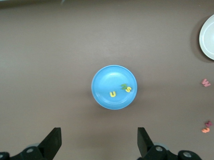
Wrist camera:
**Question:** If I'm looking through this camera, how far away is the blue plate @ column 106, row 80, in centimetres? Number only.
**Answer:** 58.0

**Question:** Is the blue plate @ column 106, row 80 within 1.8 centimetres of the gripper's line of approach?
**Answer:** no

